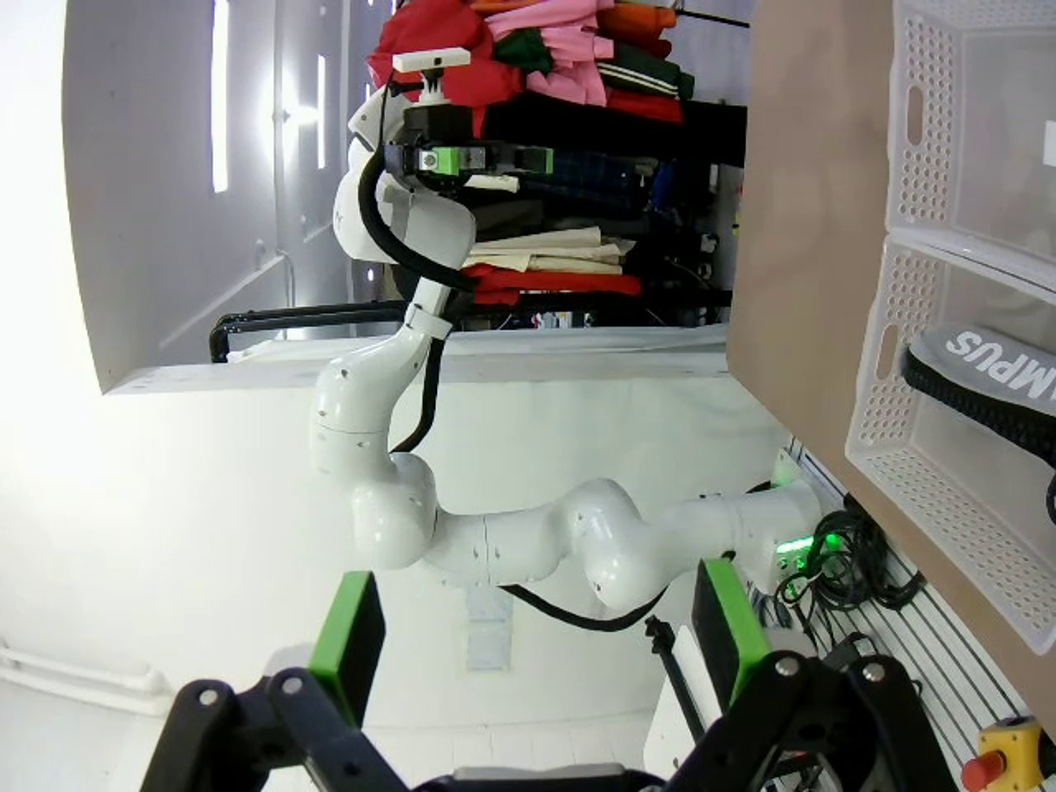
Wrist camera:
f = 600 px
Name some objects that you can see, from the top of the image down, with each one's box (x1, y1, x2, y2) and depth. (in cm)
- white plastic basket: [888, 0, 1056, 287]; 36.8 cm
- red folded cloth: [368, 0, 523, 109]; 149.4 cm
- pink folded cloth: [541, 25, 614, 63]; 147.7 cm
- dark green folded cloth: [493, 28, 554, 74]; 146.5 cm
- dark green folded cloth: [597, 43, 695, 99]; 154.9 cm
- pink folded cloth: [564, 61, 607, 107]; 152.2 cm
- pink folded cloth: [526, 71, 587, 104]; 152.1 cm
- red folded cloth: [607, 87, 685, 124]; 162.4 cm
- beige folded cloth: [465, 175, 520, 193]; 167.4 cm
- white plastic basket: [846, 238, 1056, 653]; 41.4 cm
- red folded cloth: [462, 264, 642, 305]; 193.6 cm

